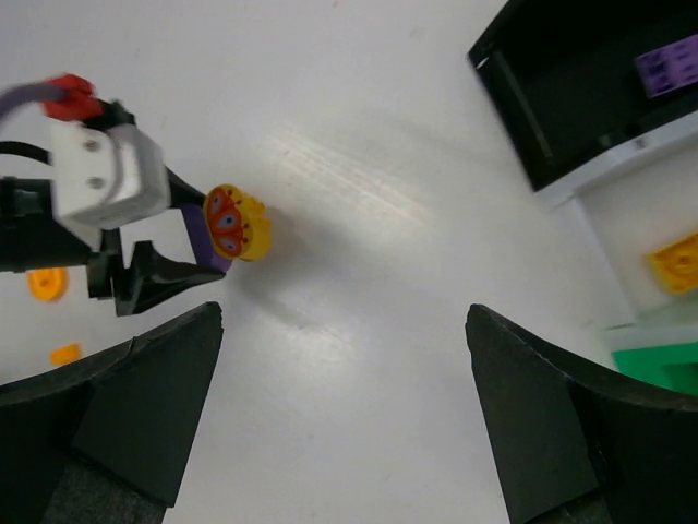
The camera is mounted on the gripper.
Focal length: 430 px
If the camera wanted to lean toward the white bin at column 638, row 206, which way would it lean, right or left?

Right

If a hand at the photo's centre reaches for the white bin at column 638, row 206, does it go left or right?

Right

